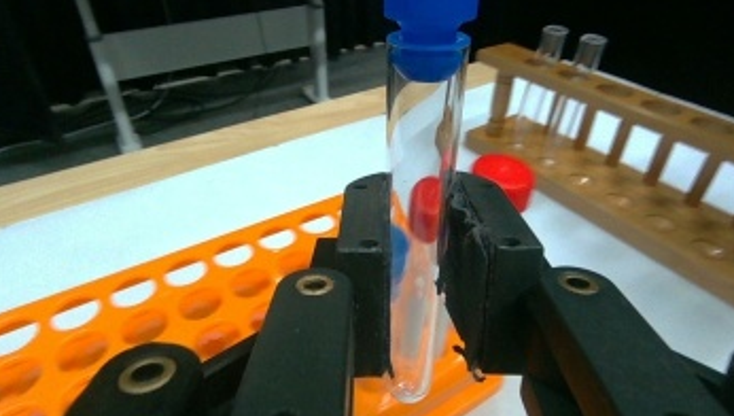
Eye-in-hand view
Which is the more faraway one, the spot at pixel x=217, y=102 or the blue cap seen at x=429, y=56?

The spot at pixel x=217, y=102.

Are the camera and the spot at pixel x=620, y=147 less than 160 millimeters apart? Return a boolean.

False

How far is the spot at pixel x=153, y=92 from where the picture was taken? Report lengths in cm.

About 197.4 centimeters.

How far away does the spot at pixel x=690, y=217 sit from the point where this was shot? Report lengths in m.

About 0.298 meters.

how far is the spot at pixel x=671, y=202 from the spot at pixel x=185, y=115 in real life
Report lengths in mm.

About 1814 millimeters.

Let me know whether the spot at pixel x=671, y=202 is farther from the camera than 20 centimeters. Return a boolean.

True

